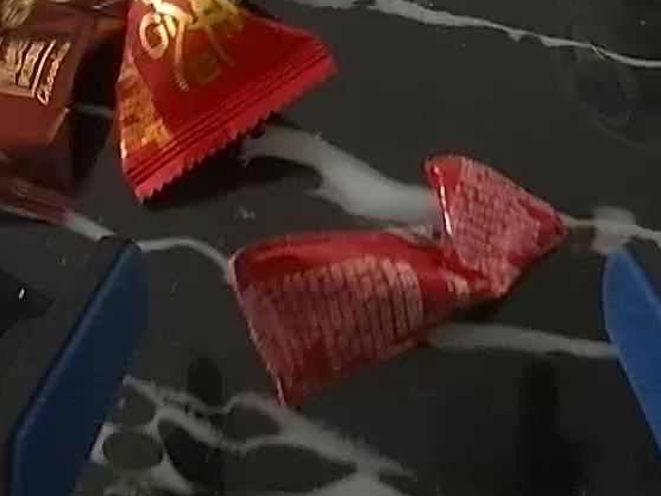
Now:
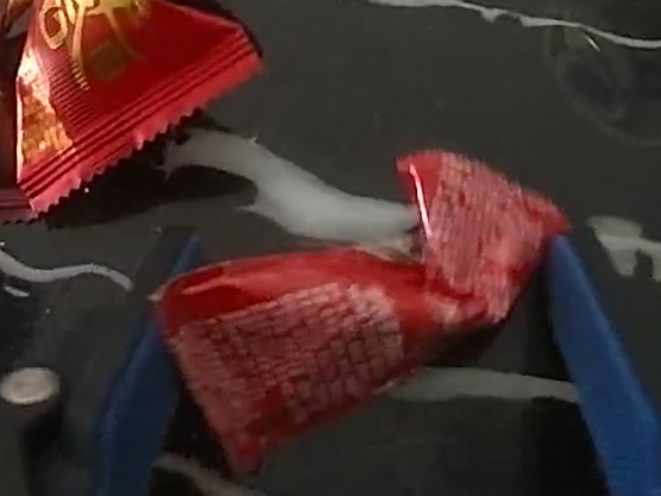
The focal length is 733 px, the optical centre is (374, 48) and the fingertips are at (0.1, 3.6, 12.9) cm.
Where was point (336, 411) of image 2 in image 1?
[365, 361]
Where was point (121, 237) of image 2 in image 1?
[206, 215]
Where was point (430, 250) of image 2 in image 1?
[448, 236]
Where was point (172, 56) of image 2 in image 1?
[258, 63]
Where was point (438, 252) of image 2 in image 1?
[454, 238]
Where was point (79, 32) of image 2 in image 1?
[180, 44]
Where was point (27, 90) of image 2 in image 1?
[129, 93]
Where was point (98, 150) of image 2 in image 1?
[195, 142]
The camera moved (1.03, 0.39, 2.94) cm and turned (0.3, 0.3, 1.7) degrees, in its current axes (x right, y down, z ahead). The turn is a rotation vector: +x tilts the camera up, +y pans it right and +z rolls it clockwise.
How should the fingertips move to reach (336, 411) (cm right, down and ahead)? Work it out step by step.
In image 1: (365, 361)
Lens distortion: too large to triangulate
Depth: about 10.4 cm
Right of the camera: about -0.6 cm
Down from the camera: about 5.6 cm
Offset = (right, down, depth) - fingertips = (-0.6, 5.6, 10.4) - (0.1, 3.6, 12.9) = (-0.7, 2.0, -2.5) cm
Between the fingers? maybe
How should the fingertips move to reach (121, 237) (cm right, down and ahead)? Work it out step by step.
In image 1: (206, 215)
Lens distortion: too large to triangulate
Depth: about 13.0 cm
Right of the camera: about -4.8 cm
Down from the camera: about 3.6 cm
Offset = (right, down, depth) - fingertips = (-4.8, 3.6, 13.0) - (0.1, 3.6, 12.9) = (-4.9, 0.0, 0.1) cm
Between the fingers? maybe
